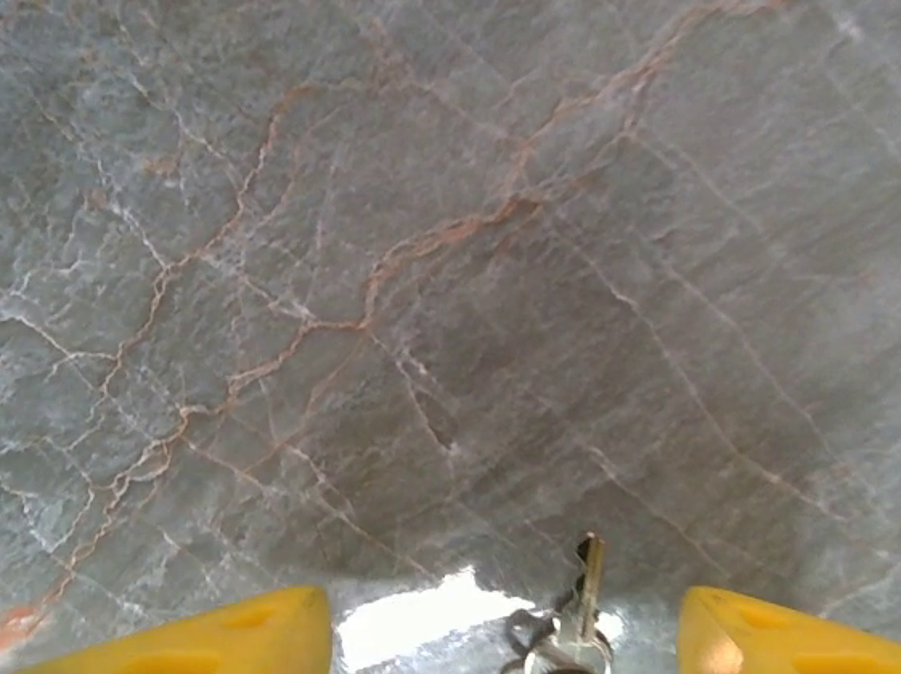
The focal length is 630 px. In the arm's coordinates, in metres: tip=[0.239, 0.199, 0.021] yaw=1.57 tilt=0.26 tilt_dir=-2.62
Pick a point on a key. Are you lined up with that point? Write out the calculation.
Key: pixel (582, 626)
Spot straight below the gripper: (511, 586)
Gap right in the picture: about 0.012 m
Gap up in the picture: about -0.007 m
Picture right, in the arm's axes = (cos(yaw), sin(yaw)) = (cos(1.57), sin(1.57)) = (0.001, 1.000)
Picture up, in the arm's axes = (-sin(yaw), cos(yaw)) = (-1.000, 0.001)
Move = gap right * picture right + gap up * picture up = 0.012 * (0.001, 1.000) + (-0.007) * (-1.000, 0.001) = (0.007, 0.012) m
Target = tip + move = (0.239, 0.199) + (0.007, 0.012) = (0.246, 0.211) m
Length of the move = sqrt(0.007^2 + 0.012^2) = 0.014 m
Lined up (within 0.02 m)? 0.014 < 0.02, so yes
